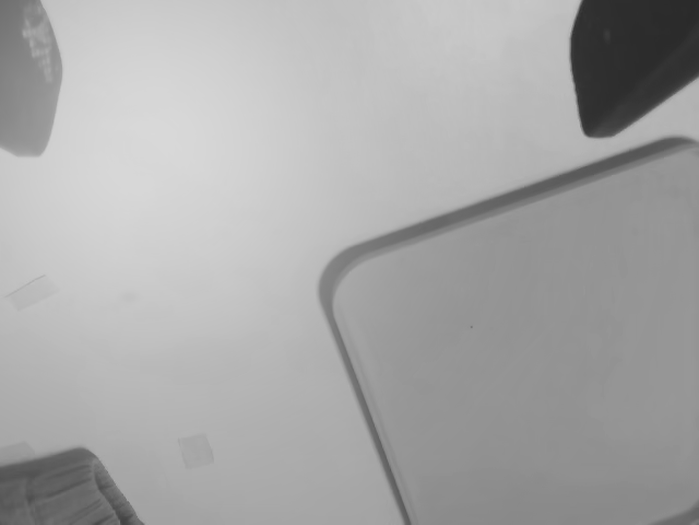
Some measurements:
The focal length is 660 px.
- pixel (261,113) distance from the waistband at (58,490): 28.3 centimetres
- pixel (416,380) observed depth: 47.3 centimetres
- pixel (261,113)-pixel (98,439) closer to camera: pixel (261,113)
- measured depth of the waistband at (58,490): 44.1 centimetres
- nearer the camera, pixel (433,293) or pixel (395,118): pixel (395,118)
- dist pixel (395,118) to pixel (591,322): 21.3 centimetres
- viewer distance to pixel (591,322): 47.3 centimetres
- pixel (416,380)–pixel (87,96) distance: 28.0 centimetres
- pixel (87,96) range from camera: 34.3 centimetres
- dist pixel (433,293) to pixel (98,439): 24.8 centimetres
